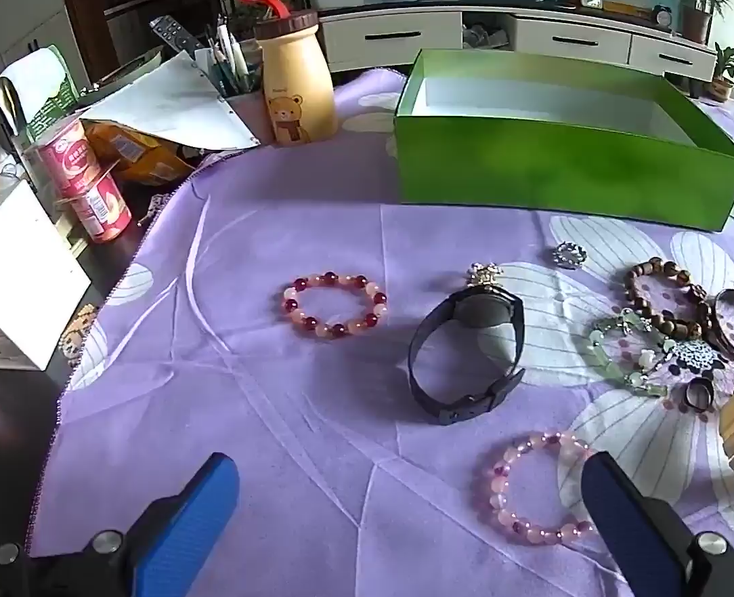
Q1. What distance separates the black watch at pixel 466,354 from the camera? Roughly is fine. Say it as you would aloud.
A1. Two hundred twelve millimetres.

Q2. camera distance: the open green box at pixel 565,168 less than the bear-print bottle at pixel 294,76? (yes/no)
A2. Yes.

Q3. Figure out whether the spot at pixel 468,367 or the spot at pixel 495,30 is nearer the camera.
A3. The spot at pixel 468,367.

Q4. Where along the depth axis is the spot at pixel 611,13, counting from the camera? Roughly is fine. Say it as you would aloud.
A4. One thousand four hundred twenty-six millimetres.

